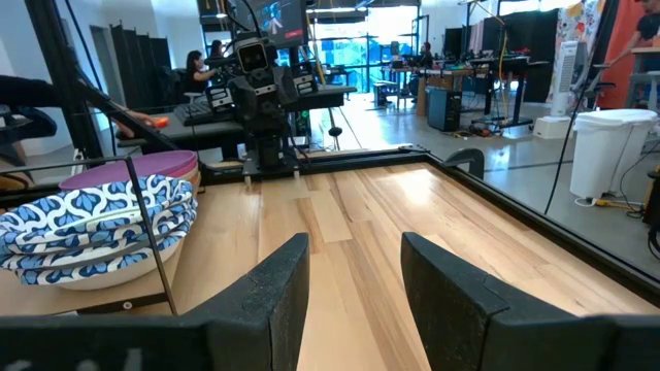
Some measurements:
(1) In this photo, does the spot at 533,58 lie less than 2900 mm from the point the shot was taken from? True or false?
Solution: false
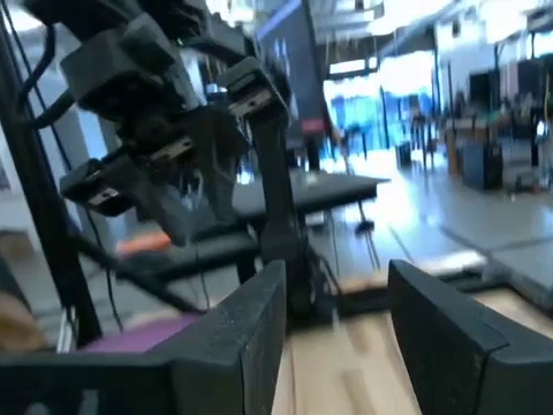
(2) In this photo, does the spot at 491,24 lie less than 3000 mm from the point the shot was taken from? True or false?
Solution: false
